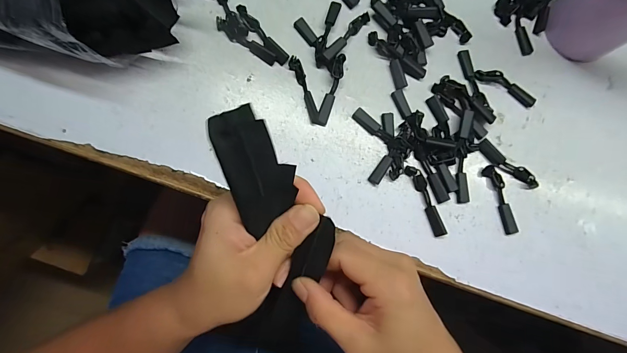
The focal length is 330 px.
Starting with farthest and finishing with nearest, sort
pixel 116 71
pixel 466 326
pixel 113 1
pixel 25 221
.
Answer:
pixel 466 326, pixel 25 221, pixel 116 71, pixel 113 1

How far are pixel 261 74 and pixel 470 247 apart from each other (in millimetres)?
215

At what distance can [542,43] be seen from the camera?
281mm

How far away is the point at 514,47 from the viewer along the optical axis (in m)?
0.282

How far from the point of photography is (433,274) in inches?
9.93

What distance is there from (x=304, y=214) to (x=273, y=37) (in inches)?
6.13

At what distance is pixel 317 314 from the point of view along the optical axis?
0.204 m

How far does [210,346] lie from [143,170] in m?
0.168

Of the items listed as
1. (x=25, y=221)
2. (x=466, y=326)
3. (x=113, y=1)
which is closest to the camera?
(x=113, y=1)

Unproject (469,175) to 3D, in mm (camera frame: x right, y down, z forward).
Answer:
(126, -1, 264)

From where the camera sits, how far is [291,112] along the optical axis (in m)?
0.262

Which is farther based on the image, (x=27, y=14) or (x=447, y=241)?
(x=447, y=241)

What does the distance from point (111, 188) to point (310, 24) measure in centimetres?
67.1

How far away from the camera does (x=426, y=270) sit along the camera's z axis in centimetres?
25.2

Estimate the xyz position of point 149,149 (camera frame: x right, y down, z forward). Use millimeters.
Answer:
(-124, -21, 249)

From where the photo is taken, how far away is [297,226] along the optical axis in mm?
192

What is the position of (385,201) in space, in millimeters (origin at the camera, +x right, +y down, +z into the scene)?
(56, 19, 257)

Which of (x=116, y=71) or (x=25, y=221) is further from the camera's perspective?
(x=25, y=221)

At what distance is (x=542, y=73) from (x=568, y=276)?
0.168 meters

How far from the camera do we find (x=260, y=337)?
0.315m

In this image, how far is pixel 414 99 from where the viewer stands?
0.879ft

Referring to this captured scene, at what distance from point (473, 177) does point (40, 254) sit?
2.744 ft

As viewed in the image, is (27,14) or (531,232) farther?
(531,232)
